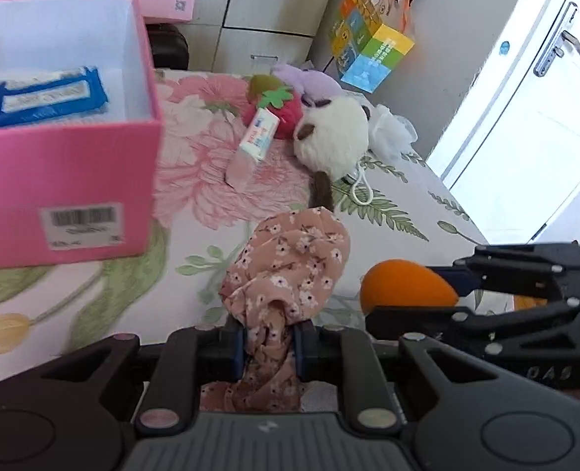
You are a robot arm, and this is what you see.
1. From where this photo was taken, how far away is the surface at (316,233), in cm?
roughly 13.6 centimetres
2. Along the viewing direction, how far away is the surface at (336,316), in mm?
roughly 265 millimetres
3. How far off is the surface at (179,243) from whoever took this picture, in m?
roughly 0.261 metres
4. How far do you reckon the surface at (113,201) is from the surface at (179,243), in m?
roughly 0.078 metres
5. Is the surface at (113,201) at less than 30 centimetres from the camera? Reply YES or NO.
YES
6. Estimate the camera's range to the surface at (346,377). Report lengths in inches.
roughly 3.1 inches
